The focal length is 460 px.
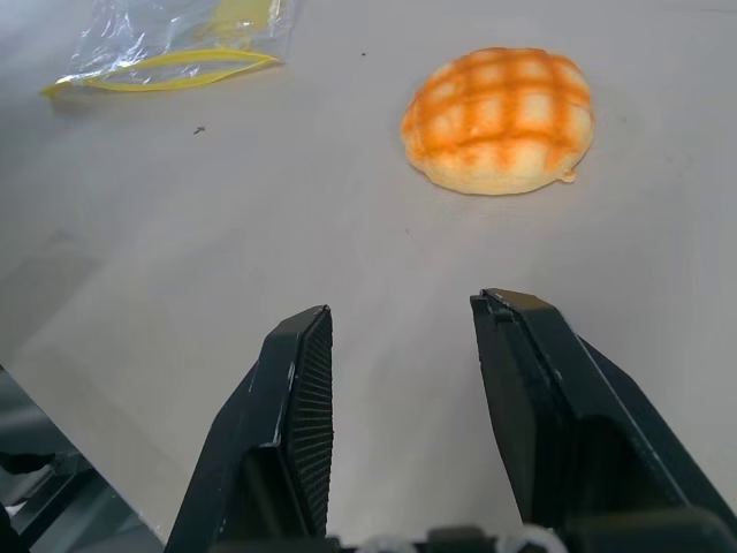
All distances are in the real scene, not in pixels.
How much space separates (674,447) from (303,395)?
1.99 inches

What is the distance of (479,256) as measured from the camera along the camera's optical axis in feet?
0.638

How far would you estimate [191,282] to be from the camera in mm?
222

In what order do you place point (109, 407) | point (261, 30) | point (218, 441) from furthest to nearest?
1. point (261, 30)
2. point (109, 407)
3. point (218, 441)

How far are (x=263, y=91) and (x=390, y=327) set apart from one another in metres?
0.194

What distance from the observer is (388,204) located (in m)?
0.219

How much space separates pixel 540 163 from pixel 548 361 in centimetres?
15.7

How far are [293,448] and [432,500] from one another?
0.091m

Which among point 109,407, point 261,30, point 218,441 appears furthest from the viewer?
point 261,30

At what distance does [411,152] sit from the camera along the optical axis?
22.4 cm

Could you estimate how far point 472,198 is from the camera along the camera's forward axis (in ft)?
0.695

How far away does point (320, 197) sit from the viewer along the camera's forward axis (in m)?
0.232

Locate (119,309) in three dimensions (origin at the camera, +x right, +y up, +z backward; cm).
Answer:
(-12.1, -1.6, -22.5)

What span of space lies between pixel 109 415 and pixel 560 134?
230 millimetres

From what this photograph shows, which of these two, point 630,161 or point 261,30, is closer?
point 630,161

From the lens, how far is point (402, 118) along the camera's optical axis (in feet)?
0.792

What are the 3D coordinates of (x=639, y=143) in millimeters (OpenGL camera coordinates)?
(128, 62, -208)

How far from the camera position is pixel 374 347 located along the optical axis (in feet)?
0.588

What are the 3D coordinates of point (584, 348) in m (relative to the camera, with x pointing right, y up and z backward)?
(0.033, -0.011, -0.067)

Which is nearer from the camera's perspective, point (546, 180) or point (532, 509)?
point (532, 509)

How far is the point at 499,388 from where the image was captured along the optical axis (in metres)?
0.078

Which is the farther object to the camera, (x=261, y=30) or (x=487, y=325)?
(x=261, y=30)
